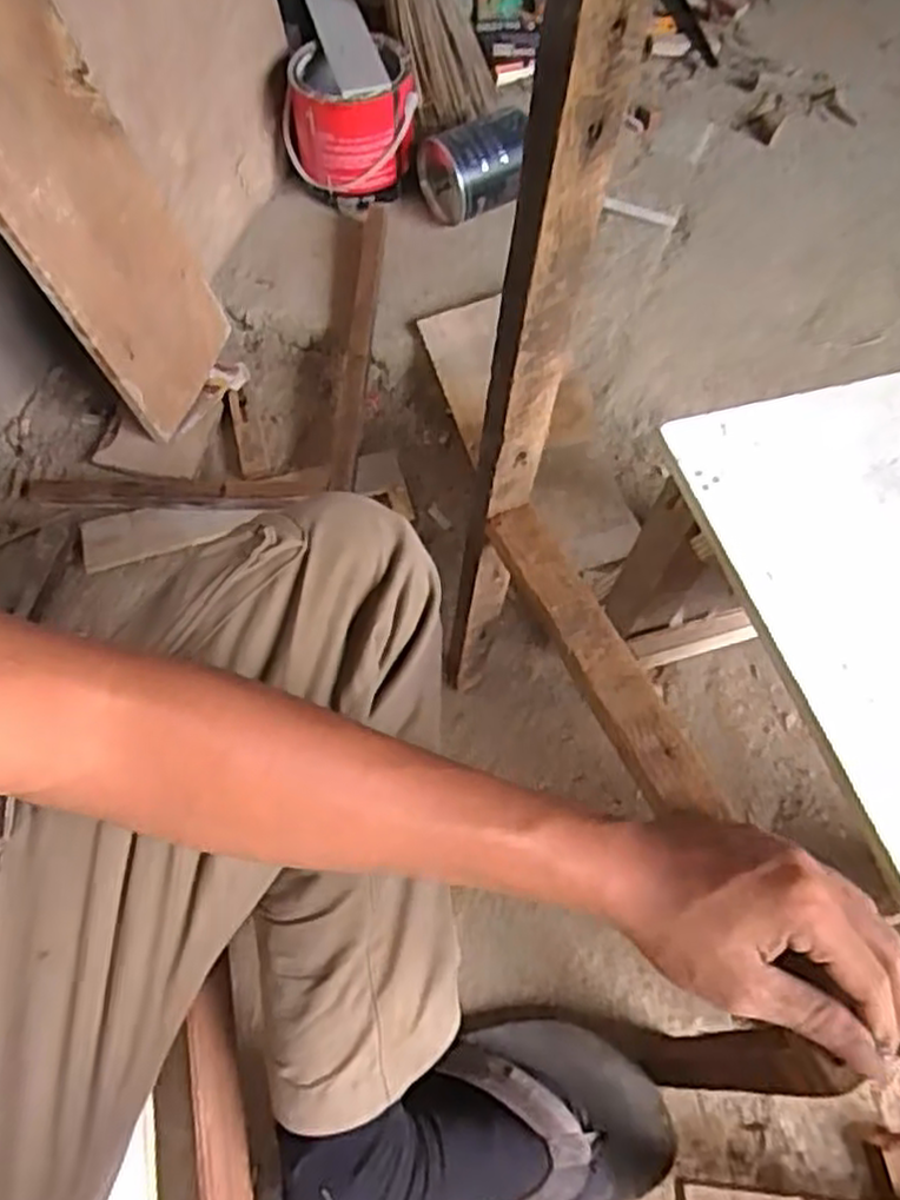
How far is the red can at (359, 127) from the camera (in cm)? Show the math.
Edge pixels: (373, 35), (372, 202)
True span ≈ 21.7 cm
Span in pixels = √((373 − 372)² + (202 − 35)²) = 167 px
Focal length ≈ 840 px
Depth = focal length × true span / span in pixels = 840 × 21.7 / 167 = 109.1 cm
